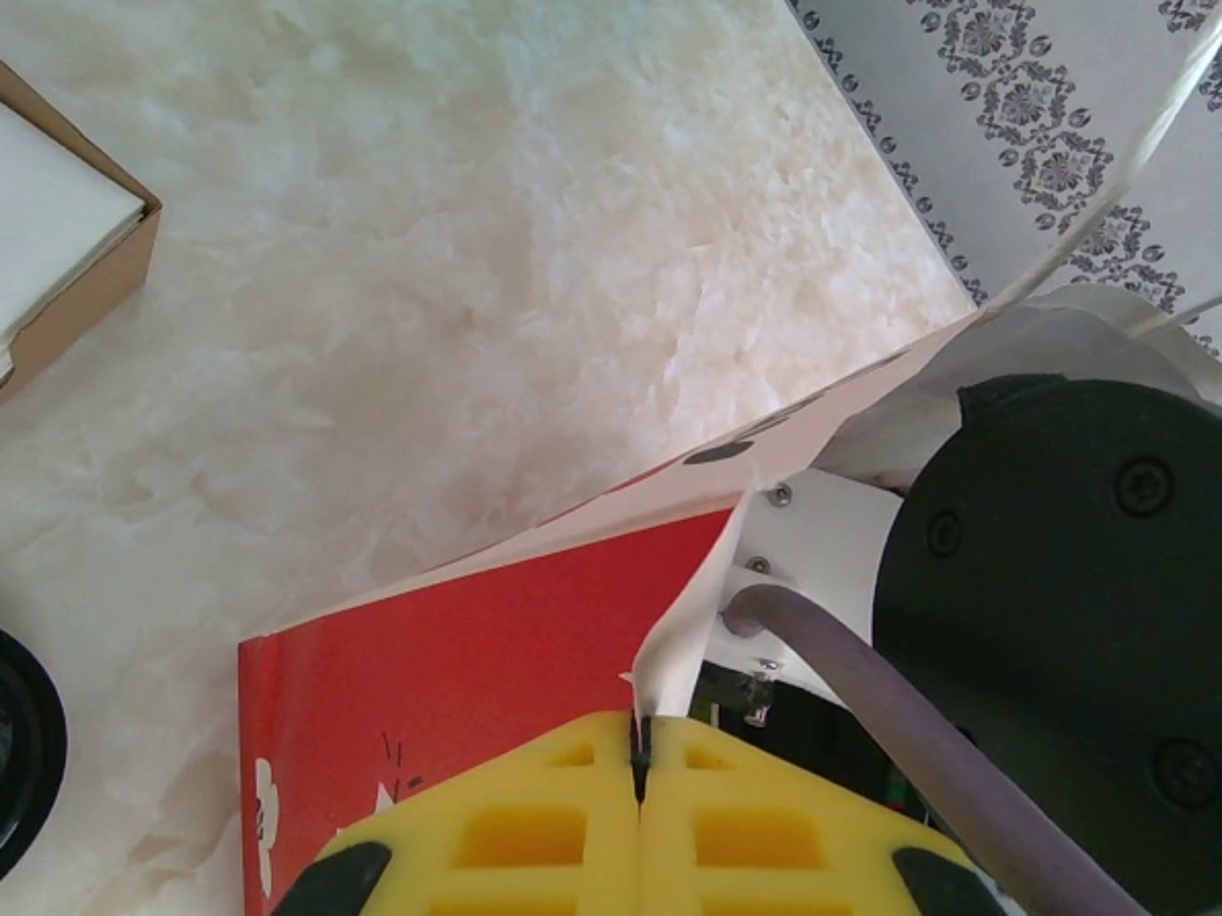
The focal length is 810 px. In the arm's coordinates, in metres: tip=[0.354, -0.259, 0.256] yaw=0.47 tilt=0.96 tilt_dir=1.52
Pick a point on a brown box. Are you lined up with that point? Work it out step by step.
Brown box: pixel (118, 274)
Spot straight below the gripper: (269, 745)
Gap right in the picture ≈ -0.066 m
Gap up in the picture ≈ 0.147 m
Picture right, in the arm's axes = (cos(yaw), sin(yaw)) = (cos(0.47), sin(0.47)) = (0.892, 0.453)
Picture up, in the arm's axes = (-sin(yaw), cos(yaw)) = (-0.453, 0.892)
Move = gap right × picture right + gap up × picture up = -0.066 × (0.892, 0.453) + 0.147 × (-0.453, 0.892) = (-0.125, 0.101) m
Goal = tip + move = (0.354, -0.259) + (-0.125, 0.101) = (0.229, -0.158) m
Length of the move = √((-0.125)² + 0.101²) = 0.161 m
Lined up (within 0.02 m)? 0.161 ≥ 0.02, so no
